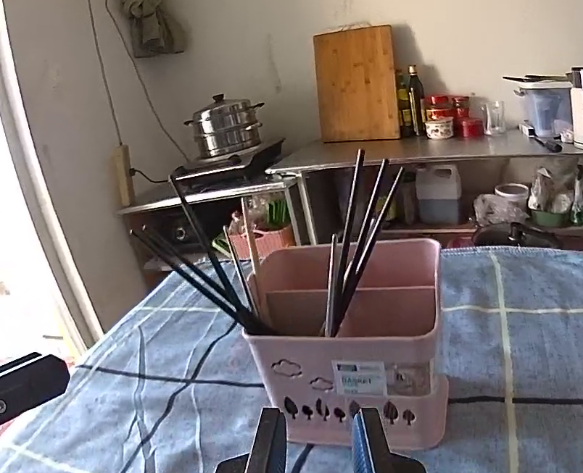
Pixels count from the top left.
is the camera less than 4 feet away from the point at column 248, row 93
Options: Yes | No
No
Distance of the point at column 156, row 197 from the lens?
Options: 2 feet | 3 feet | 5 feet
5 feet
distance camera the point at column 91, row 55
Options: 10 feet | 5 feet
5 feet
In this image, which is closer: the point at column 450, row 318 or the point at column 189, row 253?
Options: the point at column 189, row 253 | the point at column 450, row 318
the point at column 450, row 318
distance camera the point at column 570, row 12
Options: 2 feet | 4 feet | 3 feet | 1 foot
4 feet
Calculate the distance from the point at column 381, row 445 to the point at column 91, row 55.
Options: 8 feet | 6 feet | 12 feet
6 feet
What's the spatial distance between the point at column 450, row 318 and the point at column 570, row 12?
Options: 16 feet | 9 feet | 5 feet | 28 feet
5 feet
